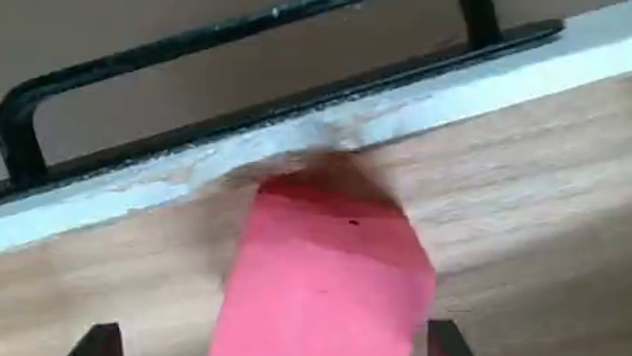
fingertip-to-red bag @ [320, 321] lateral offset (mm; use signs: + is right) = 12
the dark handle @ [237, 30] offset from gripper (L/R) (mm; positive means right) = -14
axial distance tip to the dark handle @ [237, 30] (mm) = 19
